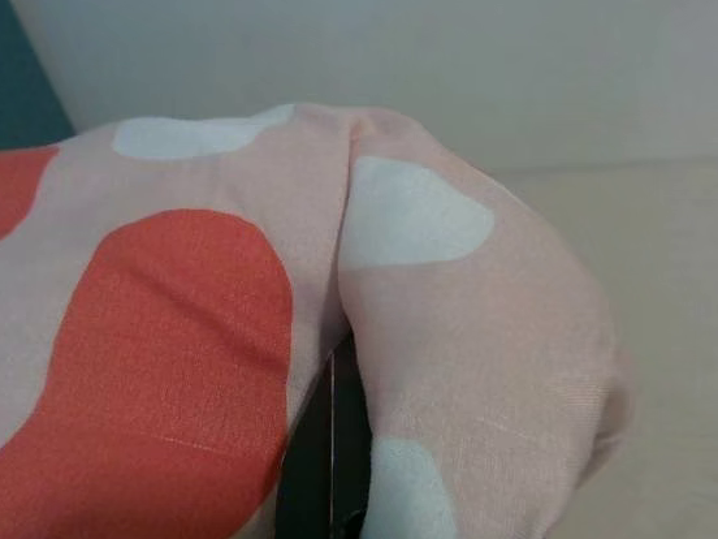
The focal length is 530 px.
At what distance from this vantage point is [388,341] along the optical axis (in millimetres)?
85

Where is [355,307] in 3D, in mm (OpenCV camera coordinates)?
(0, 7, 98)

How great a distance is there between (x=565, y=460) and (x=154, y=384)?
6.3 centimetres

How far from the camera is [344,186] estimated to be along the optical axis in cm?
11.8

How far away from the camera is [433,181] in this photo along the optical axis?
112 mm

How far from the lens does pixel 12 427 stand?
0.08m

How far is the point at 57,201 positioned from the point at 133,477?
0.07m

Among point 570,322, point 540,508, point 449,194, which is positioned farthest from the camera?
point 449,194

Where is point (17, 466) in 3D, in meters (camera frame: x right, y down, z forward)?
(-0.050, 0.029, 0.075)

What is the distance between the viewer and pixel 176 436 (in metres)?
0.08

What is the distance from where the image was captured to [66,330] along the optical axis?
0.294ft

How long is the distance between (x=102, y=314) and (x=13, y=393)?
18 mm

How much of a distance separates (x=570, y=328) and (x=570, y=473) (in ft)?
0.08

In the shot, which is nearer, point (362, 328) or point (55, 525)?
point (55, 525)

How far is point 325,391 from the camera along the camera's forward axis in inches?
3.45

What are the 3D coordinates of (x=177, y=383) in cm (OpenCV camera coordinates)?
(-3.0, 1.9, 8.6)

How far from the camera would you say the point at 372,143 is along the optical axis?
12.6 centimetres

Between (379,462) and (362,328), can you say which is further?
(362,328)

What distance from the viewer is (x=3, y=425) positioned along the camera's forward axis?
0.261 ft

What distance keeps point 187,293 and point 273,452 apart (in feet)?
0.11

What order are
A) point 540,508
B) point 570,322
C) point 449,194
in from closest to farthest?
point 540,508 → point 570,322 → point 449,194

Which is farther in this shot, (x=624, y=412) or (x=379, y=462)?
(x=624, y=412)

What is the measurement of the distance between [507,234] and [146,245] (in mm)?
70
